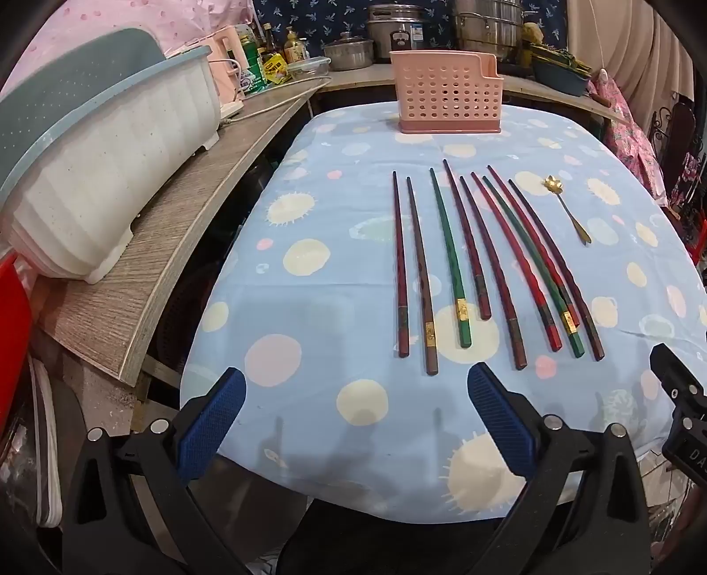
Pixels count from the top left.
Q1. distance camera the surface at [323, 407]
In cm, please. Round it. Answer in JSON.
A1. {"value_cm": 18}

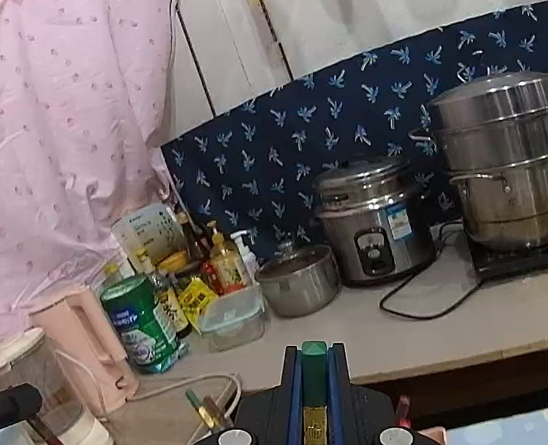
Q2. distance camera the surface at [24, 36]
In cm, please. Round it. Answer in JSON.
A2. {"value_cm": 89}

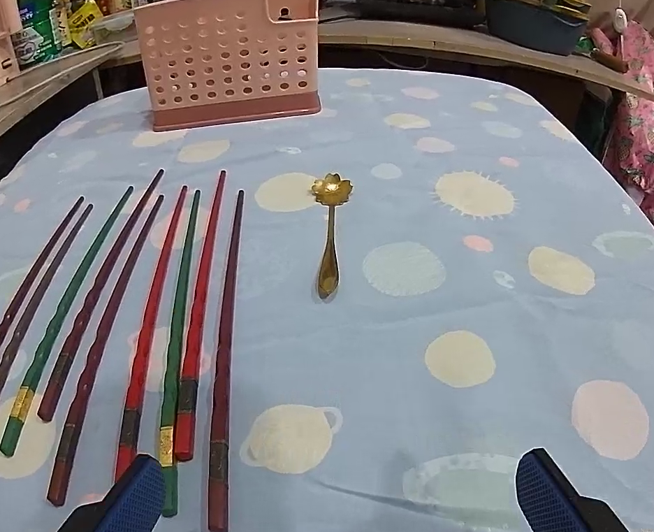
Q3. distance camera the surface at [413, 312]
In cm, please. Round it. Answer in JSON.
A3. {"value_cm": 22}

